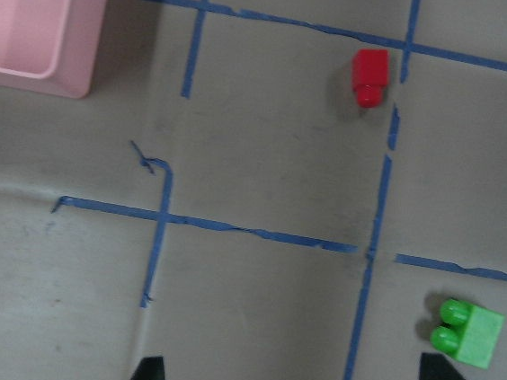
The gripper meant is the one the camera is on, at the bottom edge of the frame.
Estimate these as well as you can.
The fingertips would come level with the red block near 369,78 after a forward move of 30.3 centimeters.
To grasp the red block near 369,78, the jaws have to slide right.
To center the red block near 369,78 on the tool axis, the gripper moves 10.4 centimeters right and 16.8 centimeters up.
